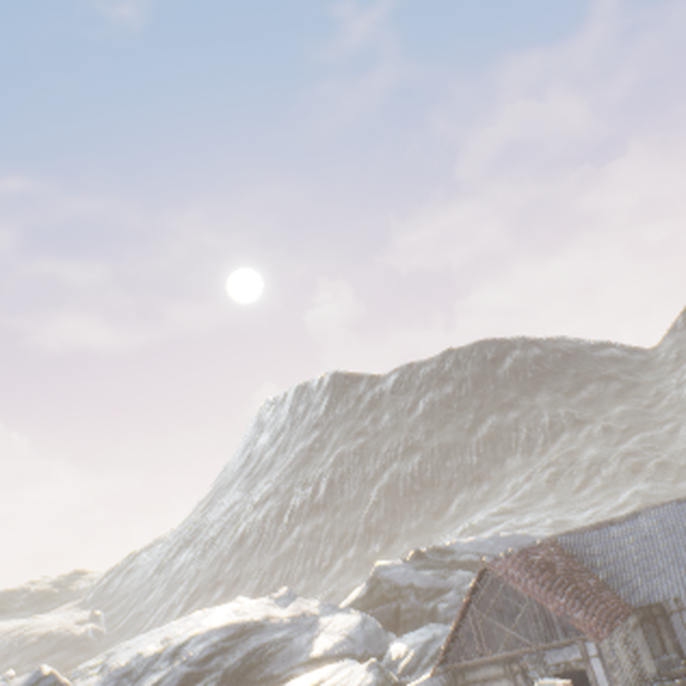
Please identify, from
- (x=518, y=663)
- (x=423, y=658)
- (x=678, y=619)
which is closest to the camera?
(x=518, y=663)

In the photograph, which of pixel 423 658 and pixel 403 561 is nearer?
pixel 423 658

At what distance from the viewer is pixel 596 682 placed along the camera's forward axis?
74.8 ft

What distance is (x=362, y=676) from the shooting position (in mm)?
28639

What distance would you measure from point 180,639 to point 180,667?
2913mm

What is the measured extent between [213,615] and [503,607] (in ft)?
70.6

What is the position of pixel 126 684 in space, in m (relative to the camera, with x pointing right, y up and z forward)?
(-10.02, -15.89, 36.08)

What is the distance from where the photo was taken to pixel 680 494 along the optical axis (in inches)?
2887

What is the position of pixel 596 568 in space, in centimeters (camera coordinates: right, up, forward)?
(1035, -886, 2856)

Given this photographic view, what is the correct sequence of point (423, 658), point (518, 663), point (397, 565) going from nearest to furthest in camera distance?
point (518, 663) → point (423, 658) → point (397, 565)

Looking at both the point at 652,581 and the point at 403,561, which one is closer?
the point at 652,581

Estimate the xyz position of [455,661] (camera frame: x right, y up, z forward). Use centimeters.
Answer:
(404, -1073, 2517)

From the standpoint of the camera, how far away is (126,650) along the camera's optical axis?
134 feet

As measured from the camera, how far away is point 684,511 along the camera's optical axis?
27717 millimetres

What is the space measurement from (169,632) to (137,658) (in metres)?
2.95

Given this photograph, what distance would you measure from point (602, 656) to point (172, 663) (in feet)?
72.0

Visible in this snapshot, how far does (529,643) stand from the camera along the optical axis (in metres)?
23.8

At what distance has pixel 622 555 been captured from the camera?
28212mm

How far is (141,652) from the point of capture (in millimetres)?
38312

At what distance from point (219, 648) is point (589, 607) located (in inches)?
783

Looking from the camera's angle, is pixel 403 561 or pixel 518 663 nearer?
pixel 518 663

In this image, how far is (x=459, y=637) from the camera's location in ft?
82.5

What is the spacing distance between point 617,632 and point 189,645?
22.2 meters
